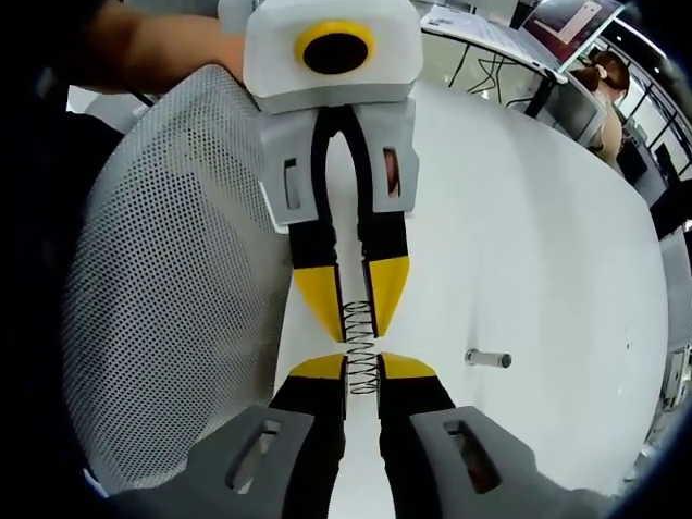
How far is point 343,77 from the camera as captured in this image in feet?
0.237

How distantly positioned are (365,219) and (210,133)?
0.471 ft

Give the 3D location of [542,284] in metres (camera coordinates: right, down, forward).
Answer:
(0.233, 0.032, 0.199)

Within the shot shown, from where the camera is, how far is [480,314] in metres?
0.194

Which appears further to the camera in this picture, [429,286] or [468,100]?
[468,100]

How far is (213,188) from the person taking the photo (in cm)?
15.6

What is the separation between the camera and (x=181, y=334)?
0.138 m

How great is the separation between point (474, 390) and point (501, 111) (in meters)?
0.480

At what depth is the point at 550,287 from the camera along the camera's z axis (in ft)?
0.645

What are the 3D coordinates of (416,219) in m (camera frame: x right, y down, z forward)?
(0.073, -0.042, 0.230)

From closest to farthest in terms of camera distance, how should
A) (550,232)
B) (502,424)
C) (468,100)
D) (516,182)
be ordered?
(502,424), (550,232), (516,182), (468,100)

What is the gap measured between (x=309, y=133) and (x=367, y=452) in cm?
24.7

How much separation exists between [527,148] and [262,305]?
1.531 feet

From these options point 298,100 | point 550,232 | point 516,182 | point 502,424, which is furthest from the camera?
point 516,182

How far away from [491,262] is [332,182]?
0.197m

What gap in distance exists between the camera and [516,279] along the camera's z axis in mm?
203

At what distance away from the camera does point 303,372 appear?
87mm

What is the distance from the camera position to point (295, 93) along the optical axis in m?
0.077

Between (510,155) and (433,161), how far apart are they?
0.503 feet

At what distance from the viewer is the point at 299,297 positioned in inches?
8.20

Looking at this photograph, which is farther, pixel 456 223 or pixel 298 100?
pixel 456 223

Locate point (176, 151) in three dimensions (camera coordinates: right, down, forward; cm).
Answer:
(-12.1, -7.5, 11.7)
